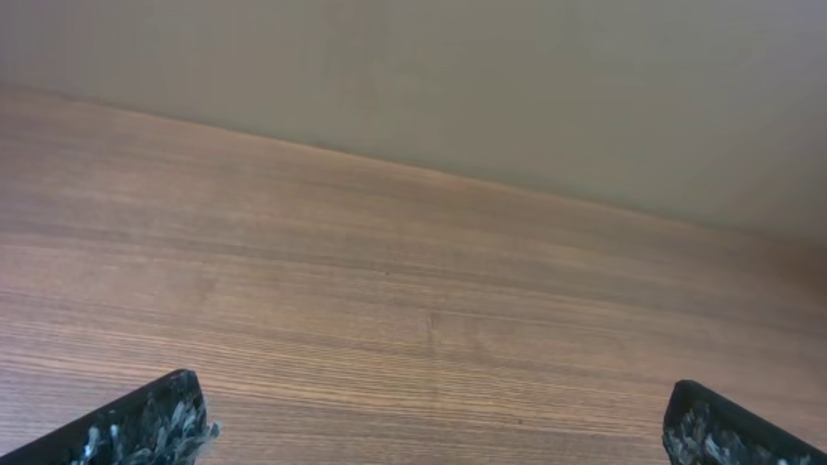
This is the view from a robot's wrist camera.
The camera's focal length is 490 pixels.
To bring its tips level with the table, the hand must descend 17.1 centimeters.
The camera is 24.6 centimeters above the table.
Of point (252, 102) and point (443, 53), point (443, 53) is higher.
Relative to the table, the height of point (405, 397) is 0.0 centimeters.
